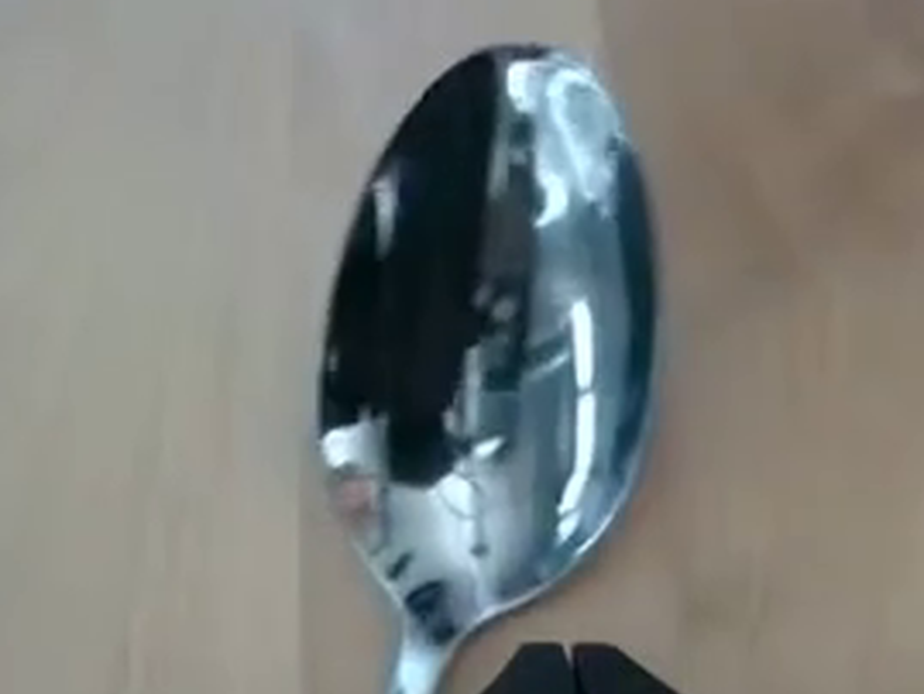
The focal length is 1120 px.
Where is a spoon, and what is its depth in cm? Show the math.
Location: (489, 324)
Edges: (317, 438), (644, 438)
Size in the image = 644 - 317 = 327 px
Physical size ≈ 4.0 cm
Distance from the camera = focal length · physical size / size in the image = 1120 · 4.0 / 327 = 13.7 cm
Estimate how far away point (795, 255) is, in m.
0.145
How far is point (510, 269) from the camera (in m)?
0.133
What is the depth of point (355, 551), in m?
0.142
